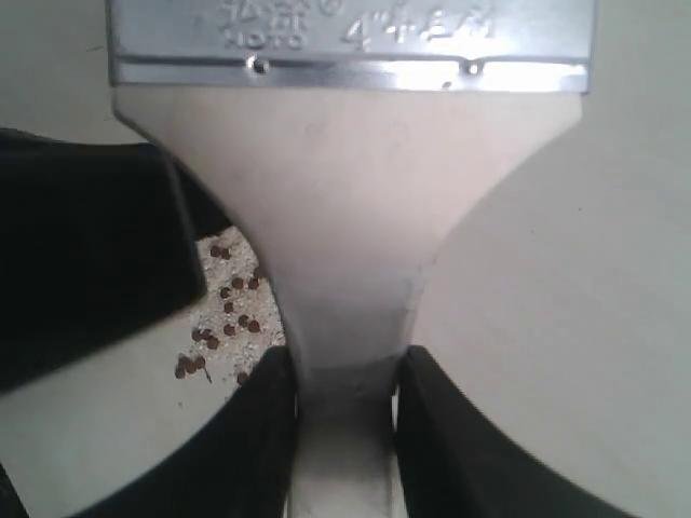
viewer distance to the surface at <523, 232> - 28 centimeters
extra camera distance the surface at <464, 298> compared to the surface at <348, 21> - 21 centimeters
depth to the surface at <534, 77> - 9 centimeters
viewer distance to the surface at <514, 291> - 28 centimeters
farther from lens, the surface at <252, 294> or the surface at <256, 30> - the surface at <252, 294>
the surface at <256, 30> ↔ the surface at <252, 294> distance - 29 centimeters
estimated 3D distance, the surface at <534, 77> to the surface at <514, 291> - 21 centimeters
